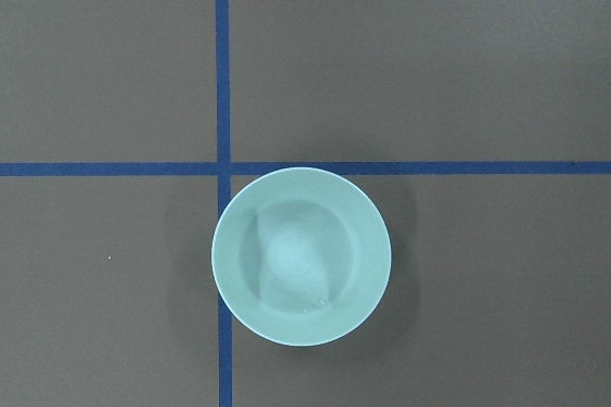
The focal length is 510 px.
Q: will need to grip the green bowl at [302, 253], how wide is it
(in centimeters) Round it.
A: approximately 12 centimeters
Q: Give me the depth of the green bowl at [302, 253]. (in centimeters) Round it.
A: approximately 38 centimeters
